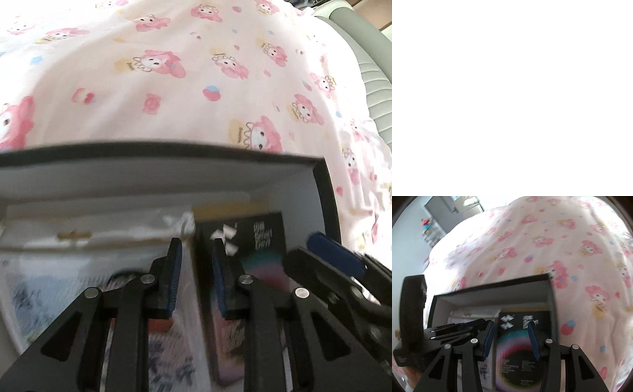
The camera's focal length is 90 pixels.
Determine whether the black box near (x=553, y=301) is positioned farther from the camera than pixel (x=514, y=329).

no

So how far away from us is pixel (x=514, y=274) in this picture (centimeters)? Reply in plain English.

26.4 cm from the camera.

need distance pixel (x=515, y=266) to pixel (x=506, y=229)
Give it in centimeters. Reply in plain English.

It comes to 28.7 cm.

Depth to pixel (x=506, y=229), please. Give it in centimeters. Reply in plain English.

Pixel (x=506, y=229) sits about 38.5 cm away.

In terms of distance from the camera, by what margin does pixel (x=515, y=266) exceed pixel (x=525, y=368) (centimeters)? Reply in plain English.

Roughly 14.0 cm farther from the camera.

Report the depth value at the dark screen-protector pack near (x=521, y=347). Give it in centimeters. Reply in plain English.

Approximately 15.2 cm.

